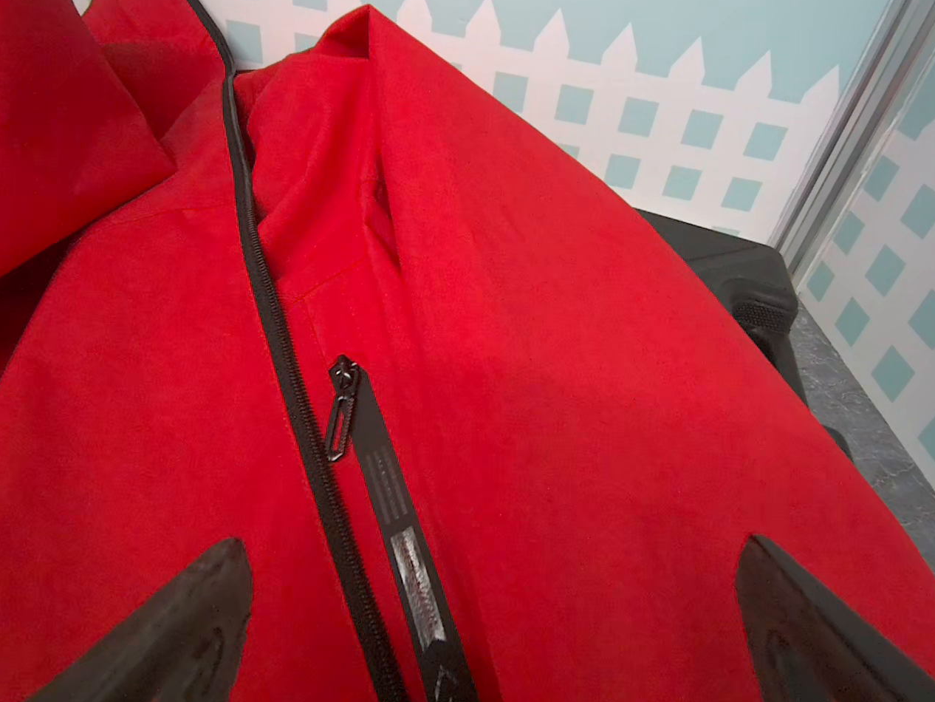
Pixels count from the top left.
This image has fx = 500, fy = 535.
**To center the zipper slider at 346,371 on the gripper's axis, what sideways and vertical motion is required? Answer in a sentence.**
The in-plane displacement from the gripper axis to the zipper slider at 346,371 amounts to 63 mm to the left and 31 mm down.

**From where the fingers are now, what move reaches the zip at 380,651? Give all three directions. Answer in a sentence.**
Move 38 mm to the left, 81 mm down and 33 mm forward.

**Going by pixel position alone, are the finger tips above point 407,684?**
Yes.

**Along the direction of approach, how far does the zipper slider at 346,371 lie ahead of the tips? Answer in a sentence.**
That'd be 108 mm.

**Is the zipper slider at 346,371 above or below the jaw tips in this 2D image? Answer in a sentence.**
The zipper slider at 346,371 appears above the jaw tips in the 2D image.

